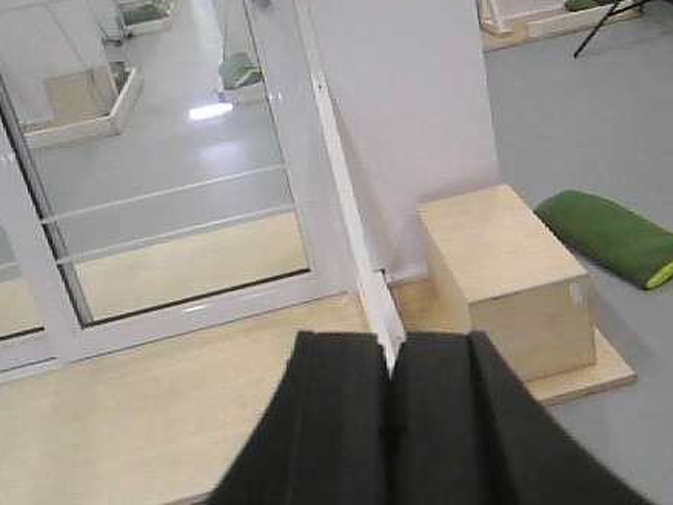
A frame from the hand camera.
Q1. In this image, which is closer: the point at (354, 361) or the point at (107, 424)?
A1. point at (354, 361)

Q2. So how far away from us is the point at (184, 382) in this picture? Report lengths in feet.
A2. 5.7

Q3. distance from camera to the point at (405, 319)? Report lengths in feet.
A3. 5.9

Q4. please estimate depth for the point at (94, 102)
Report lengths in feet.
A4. 5.6

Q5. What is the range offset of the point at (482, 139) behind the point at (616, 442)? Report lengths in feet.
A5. 1.6

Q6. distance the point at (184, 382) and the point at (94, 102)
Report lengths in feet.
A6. 2.1

